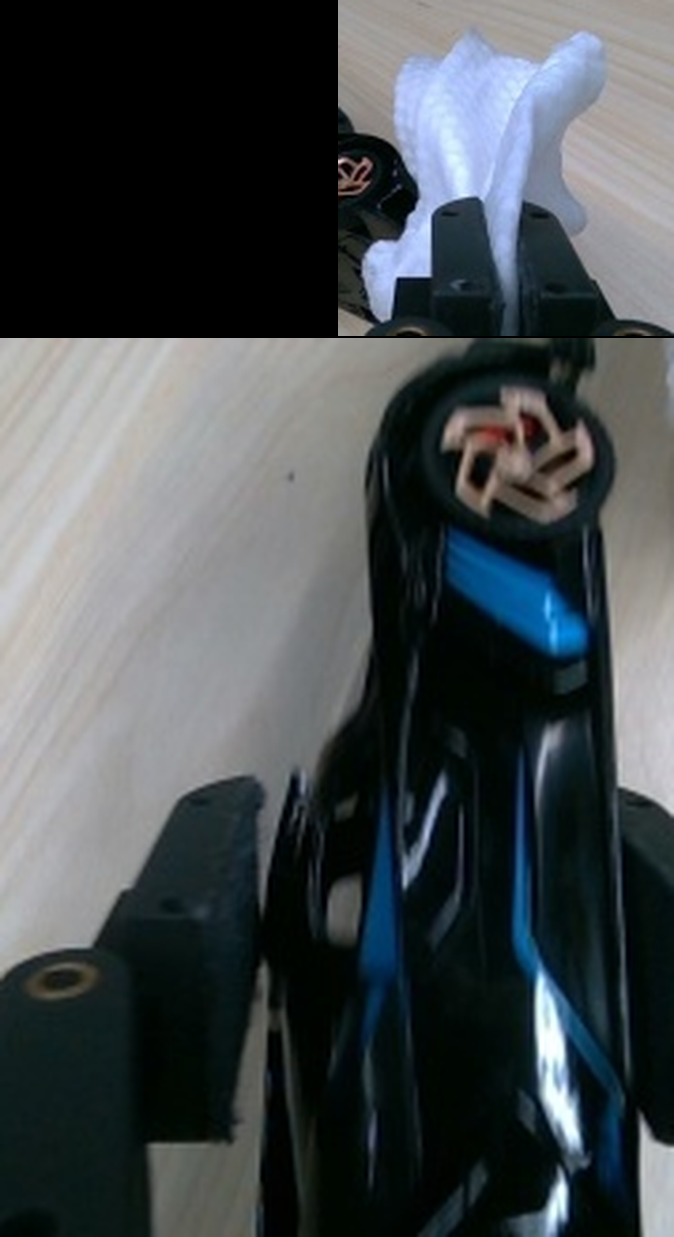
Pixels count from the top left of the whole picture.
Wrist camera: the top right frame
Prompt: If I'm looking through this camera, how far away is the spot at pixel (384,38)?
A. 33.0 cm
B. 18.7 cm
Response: A

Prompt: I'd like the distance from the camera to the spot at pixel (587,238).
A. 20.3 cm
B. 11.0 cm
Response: A

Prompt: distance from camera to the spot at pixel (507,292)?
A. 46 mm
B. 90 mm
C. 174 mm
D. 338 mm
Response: B

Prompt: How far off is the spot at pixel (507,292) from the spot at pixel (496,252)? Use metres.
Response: 0.008 m

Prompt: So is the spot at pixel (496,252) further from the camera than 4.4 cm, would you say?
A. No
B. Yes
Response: B

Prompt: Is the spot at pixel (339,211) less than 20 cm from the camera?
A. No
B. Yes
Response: B

